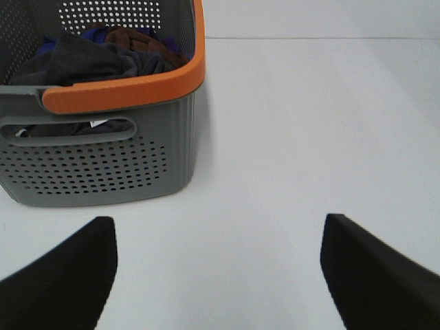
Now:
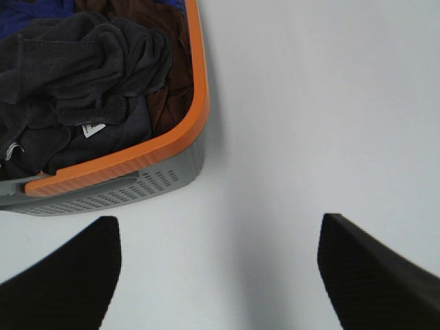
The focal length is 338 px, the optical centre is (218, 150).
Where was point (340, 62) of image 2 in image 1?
[318, 118]
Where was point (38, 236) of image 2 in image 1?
[16, 225]
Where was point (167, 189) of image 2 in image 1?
[156, 188]
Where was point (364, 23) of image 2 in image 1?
[337, 95]
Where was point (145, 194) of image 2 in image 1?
[134, 184]
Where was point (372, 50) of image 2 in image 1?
[345, 112]
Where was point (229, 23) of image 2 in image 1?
[226, 86]
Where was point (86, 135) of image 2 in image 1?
[93, 125]
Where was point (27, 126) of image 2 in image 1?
hidden
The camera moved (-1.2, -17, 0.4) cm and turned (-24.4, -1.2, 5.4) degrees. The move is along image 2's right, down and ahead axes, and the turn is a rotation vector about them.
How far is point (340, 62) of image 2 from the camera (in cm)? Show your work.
In image 1: (318, 118)
Lens distortion: small
With the camera's turn undone = (318, 118) rotated by (24.4, 1.2, -5.4) degrees = (330, -56)
Parallax in y = -56 − 62 = -118 px
Pixels from centre = -56 − 150 = -206 px
Depth = (focal length × move down − pixels from centre × move ahead) / parallax = (338 × (-17) − (-206) × 0.4) / (-118) = (-5746 − (-82.4)) / (-118) = -5663.6 / (-118) = 48.0 cm
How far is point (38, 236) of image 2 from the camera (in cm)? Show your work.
In image 1: (16, 225)
Lens distortion: small
With the camera's turn undone = (16, 225) rotated by (24.4, 1.2, -5.4) degrees = (29, 97)
Parallax in y = 97 − 236 = -139 px
Pixels from centre = 97 − 150 = -53 px
Depth = (focal length × move down − pixels from centre × move ahead) / parallax = (338 × (-17) − (-53) × 0.4) / (-139) = (-5746 − (-21.2)) / (-139) = -5724.8 / (-139) = 41.2 cm
